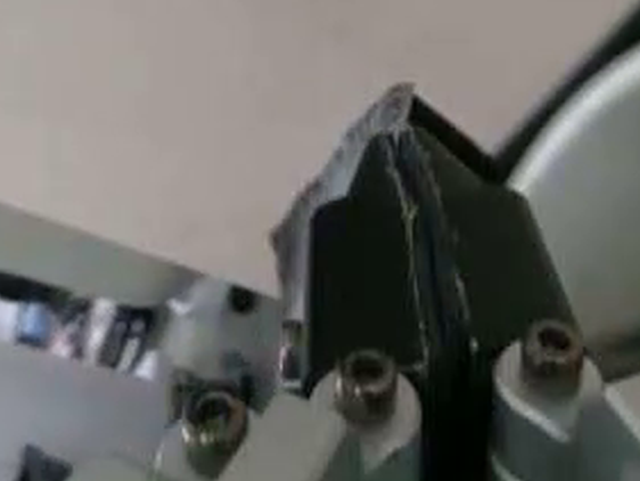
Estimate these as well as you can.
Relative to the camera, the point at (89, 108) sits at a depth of 68.7 cm.
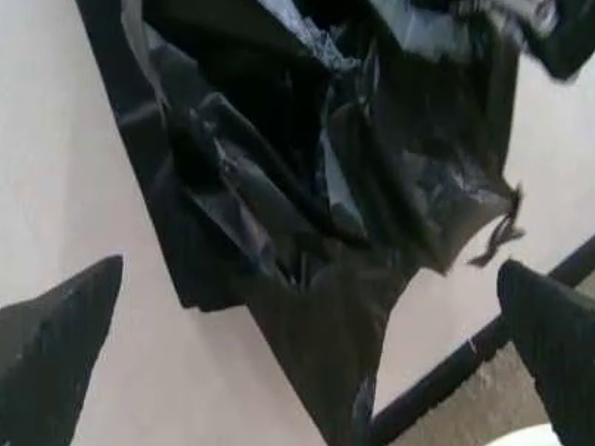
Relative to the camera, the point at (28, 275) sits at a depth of 37.1 cm.
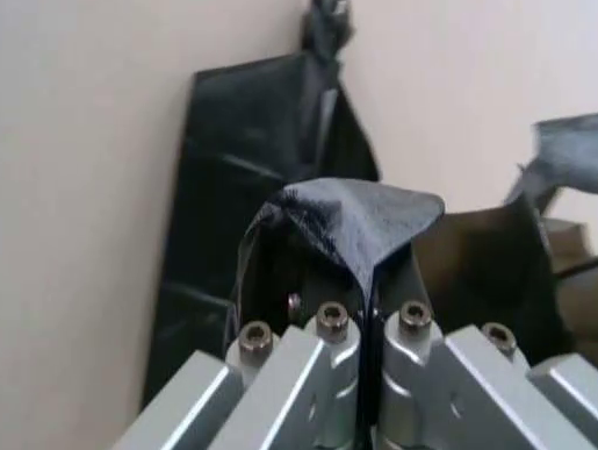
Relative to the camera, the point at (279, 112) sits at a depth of 42.1 cm.
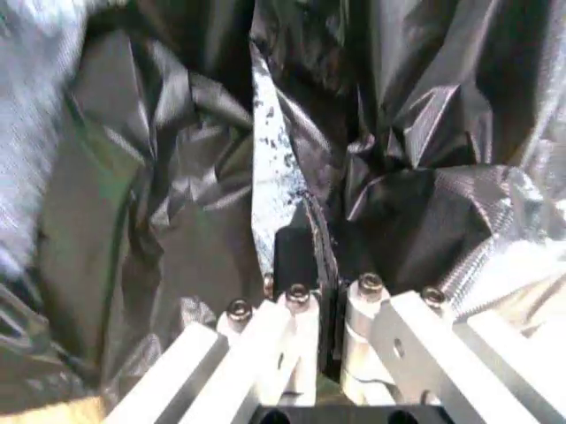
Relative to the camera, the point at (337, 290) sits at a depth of 10.0 cm.
